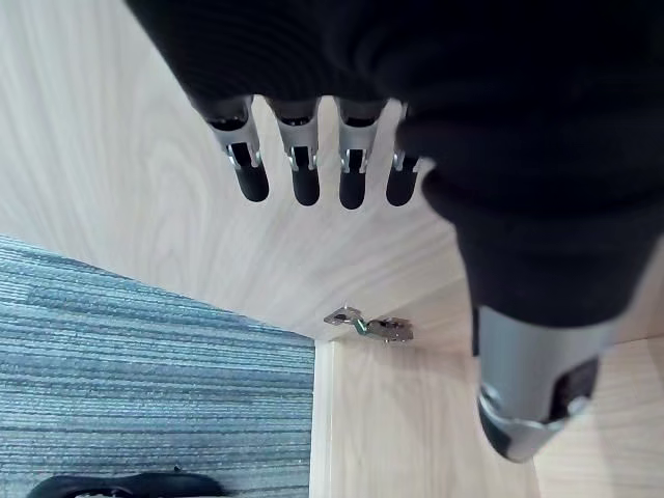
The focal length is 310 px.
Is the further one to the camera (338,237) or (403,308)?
(403,308)

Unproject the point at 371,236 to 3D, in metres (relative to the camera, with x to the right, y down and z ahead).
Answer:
(0.021, -0.015, 0.219)

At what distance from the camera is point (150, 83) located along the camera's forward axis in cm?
14.9

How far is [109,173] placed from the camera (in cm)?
21.2

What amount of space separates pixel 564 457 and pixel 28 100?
2.281 feet

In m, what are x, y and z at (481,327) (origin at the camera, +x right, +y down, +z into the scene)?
(0.027, 0.013, 0.061)

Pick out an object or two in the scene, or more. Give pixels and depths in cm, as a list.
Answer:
- wood panel [126, 156]: 19.4 cm

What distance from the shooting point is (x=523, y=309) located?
52 millimetres

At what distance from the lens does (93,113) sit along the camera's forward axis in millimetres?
170

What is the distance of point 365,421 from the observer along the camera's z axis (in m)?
0.415

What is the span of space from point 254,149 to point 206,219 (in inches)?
5.01

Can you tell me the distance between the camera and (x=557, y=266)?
46mm

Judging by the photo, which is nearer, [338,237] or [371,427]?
[338,237]

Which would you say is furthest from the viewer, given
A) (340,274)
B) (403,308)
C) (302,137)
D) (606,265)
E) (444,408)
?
(444,408)

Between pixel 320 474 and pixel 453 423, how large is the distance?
0.677ft

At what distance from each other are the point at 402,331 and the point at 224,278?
0.209 meters

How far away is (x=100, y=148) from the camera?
0.631 ft

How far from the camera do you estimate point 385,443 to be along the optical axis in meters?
0.413
